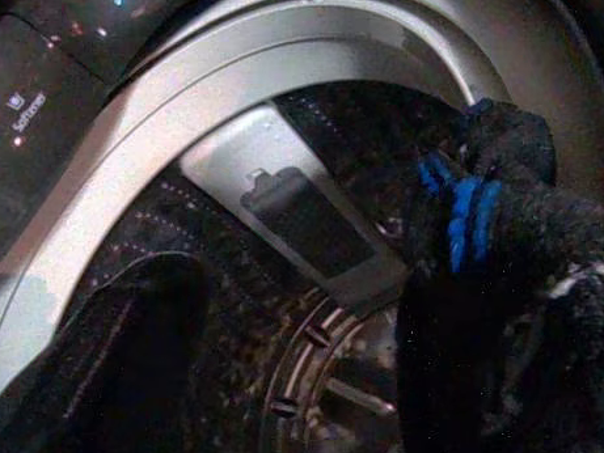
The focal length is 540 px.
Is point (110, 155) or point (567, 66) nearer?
point (567, 66)

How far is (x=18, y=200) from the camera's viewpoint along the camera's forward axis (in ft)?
0.839

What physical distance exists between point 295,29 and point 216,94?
2.71 inches

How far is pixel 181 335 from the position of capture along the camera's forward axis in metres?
0.088

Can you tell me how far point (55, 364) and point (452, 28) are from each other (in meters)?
0.227

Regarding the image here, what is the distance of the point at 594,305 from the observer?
6.0 cm

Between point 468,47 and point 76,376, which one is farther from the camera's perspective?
point 468,47

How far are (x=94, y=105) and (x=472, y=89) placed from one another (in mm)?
206

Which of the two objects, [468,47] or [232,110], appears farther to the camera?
[232,110]

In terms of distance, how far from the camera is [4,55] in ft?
0.842

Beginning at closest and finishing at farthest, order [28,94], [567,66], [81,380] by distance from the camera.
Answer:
[81,380] < [567,66] < [28,94]

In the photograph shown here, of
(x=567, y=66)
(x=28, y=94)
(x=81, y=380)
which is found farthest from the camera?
(x=28, y=94)

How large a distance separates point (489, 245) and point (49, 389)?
0.061m

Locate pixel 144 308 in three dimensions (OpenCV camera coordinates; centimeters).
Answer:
(-2.2, 1.2, 7.6)

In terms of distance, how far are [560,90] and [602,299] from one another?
17.7 cm

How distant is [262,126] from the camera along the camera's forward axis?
375 mm

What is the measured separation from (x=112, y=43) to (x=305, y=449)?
53.5 cm

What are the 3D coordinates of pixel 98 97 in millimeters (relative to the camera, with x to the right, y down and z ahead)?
(-116, -74, 307)

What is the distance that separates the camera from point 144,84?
0.305m

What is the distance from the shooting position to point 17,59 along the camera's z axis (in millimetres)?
286

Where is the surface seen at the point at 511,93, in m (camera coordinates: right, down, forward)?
(0.092, -0.058, 0.231)

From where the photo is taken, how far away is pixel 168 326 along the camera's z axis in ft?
0.269

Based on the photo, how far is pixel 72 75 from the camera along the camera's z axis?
305mm
